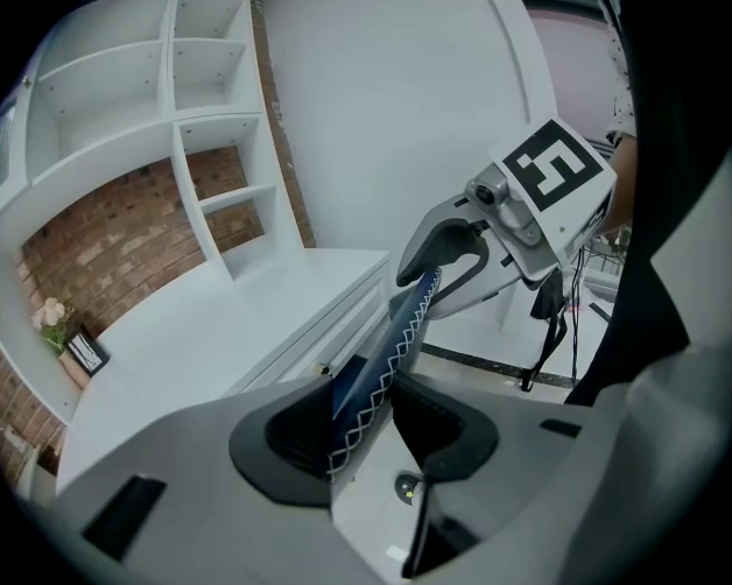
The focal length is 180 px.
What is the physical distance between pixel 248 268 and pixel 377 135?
0.696 meters

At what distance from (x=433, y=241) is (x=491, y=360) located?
95.7 cm

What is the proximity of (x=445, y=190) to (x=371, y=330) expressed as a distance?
54.9cm

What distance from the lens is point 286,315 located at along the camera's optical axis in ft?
0.929

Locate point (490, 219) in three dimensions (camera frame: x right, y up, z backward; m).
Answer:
(0.106, 0.062, -0.126)

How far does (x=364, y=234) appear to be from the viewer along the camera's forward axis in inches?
33.62

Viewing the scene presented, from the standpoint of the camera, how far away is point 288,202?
0.551 meters

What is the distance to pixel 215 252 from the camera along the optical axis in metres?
0.390

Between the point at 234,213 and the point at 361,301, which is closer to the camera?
the point at 361,301

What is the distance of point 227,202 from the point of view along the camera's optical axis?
452mm

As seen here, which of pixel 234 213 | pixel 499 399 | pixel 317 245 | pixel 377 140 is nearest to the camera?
pixel 499 399

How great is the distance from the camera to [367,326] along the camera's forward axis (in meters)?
0.426

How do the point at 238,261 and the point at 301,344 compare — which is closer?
the point at 301,344

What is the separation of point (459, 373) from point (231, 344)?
104.3cm

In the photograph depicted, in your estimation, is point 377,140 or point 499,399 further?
point 377,140

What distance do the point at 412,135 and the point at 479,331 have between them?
877 mm

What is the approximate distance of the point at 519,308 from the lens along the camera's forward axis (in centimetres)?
59.6

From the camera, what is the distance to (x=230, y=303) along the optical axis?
35.3cm

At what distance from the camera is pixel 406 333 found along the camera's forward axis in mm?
129

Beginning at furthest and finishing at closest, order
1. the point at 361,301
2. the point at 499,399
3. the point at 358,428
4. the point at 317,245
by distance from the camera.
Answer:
the point at 317,245 > the point at 361,301 > the point at 358,428 > the point at 499,399

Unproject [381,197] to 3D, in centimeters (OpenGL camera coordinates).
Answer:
(6.9, 40.8, -69.9)

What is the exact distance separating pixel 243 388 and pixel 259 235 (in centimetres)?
78.2

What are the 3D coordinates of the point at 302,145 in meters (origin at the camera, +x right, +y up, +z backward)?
(-0.326, 0.770, -0.724)
